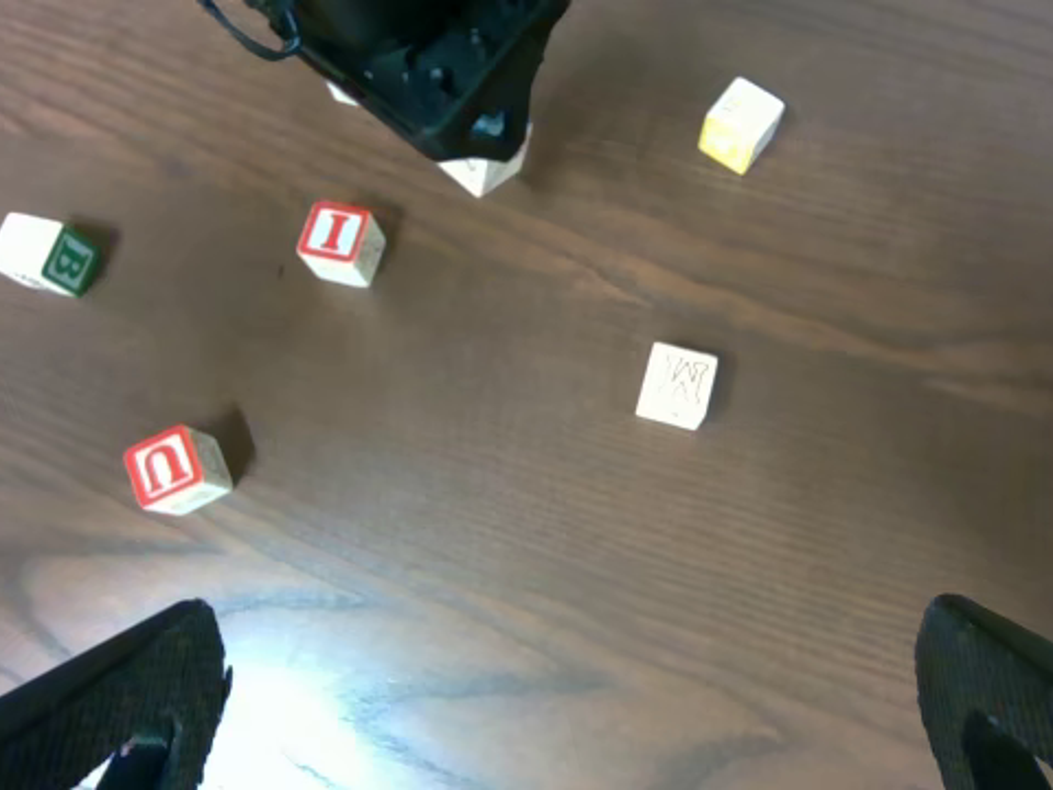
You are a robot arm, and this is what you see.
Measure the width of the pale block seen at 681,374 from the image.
3.0 centimeters
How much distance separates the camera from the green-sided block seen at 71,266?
36.8 centimeters
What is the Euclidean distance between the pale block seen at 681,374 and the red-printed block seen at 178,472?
23.1 centimeters
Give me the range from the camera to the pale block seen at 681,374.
32.5 centimeters
